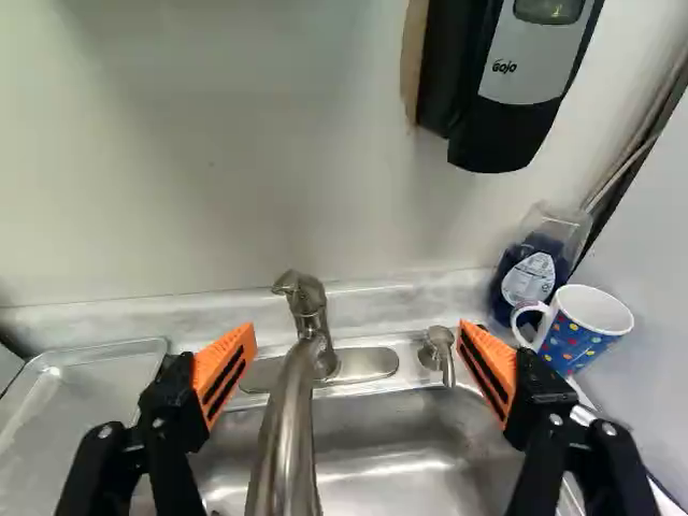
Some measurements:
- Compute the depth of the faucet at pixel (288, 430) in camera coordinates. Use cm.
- roughly 17.4 cm
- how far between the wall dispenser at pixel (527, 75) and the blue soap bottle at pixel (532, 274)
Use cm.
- roughly 26.7 cm
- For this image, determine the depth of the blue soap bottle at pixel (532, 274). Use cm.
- roughly 37.2 cm
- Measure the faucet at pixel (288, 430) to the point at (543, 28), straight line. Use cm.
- roughly 33.9 cm
